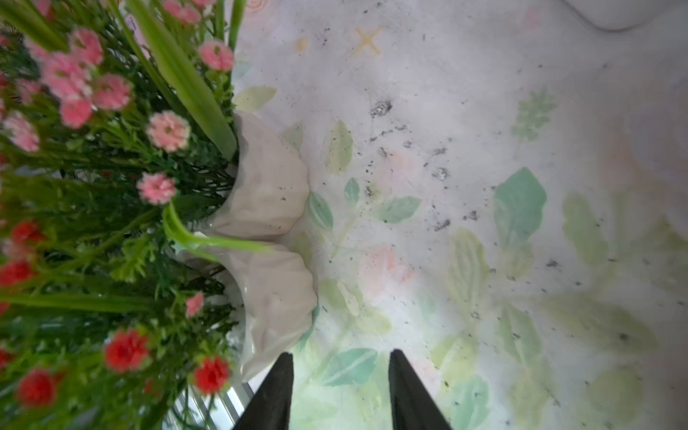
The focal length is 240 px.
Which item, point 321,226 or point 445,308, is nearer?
point 445,308

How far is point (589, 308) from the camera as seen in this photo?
0.151 m

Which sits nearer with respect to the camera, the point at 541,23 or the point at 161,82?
the point at 161,82

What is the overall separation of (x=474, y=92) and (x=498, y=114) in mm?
23

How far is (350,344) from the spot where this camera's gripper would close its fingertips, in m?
0.109

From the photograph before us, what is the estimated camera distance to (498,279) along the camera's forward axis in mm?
167

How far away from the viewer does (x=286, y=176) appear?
17.9 cm

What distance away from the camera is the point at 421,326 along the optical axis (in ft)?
0.590

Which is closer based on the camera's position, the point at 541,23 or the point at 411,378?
the point at 411,378

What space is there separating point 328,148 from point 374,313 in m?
0.134

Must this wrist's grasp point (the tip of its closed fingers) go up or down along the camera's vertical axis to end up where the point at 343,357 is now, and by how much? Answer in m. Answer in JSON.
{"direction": "down", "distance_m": 0.051}

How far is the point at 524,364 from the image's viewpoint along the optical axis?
6.29 inches

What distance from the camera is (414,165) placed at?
0.187 m

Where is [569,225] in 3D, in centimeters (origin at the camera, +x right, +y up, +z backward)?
(15.0, -0.1, -15.6)

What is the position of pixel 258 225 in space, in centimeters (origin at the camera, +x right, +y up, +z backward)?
(-5.6, -0.1, -16.9)

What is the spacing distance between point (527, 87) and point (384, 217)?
128mm

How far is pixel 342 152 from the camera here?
0.206 metres

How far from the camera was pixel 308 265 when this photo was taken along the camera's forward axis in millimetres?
211

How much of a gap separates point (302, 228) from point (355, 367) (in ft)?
0.378

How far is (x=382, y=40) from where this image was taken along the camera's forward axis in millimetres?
200

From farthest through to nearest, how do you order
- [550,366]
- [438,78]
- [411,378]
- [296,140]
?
[296,140] > [438,78] > [550,366] > [411,378]

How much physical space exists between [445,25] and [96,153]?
9.07 inches

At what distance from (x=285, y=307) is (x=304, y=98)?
170 mm

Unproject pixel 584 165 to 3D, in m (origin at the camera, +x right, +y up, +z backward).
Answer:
(0.159, 0.036, -0.155)

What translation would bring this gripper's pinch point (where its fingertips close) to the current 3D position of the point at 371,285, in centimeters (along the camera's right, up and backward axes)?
(2.6, 0.5, -9.8)

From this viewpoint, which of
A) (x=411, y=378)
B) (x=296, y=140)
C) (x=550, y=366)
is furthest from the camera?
(x=296, y=140)

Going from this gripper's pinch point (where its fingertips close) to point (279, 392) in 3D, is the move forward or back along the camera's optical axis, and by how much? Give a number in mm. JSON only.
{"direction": "back", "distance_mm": 22}
